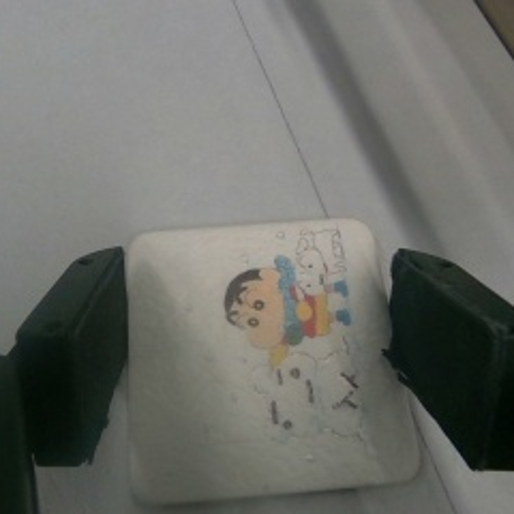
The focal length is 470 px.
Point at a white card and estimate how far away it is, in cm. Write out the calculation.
Location: (270, 412)
Opposite edges: (129, 370), (379, 351)
Size in pixels = sqrt((379 - 129)**2 + (370 - 351)**2) = 251 px
Real size ~ 4.5 cm
Distance = focal length * real size / size in pixels = 470 * 4.5 / 251 = 8.4 cm
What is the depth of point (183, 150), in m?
0.12
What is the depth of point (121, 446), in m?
0.09
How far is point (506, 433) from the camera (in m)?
0.06
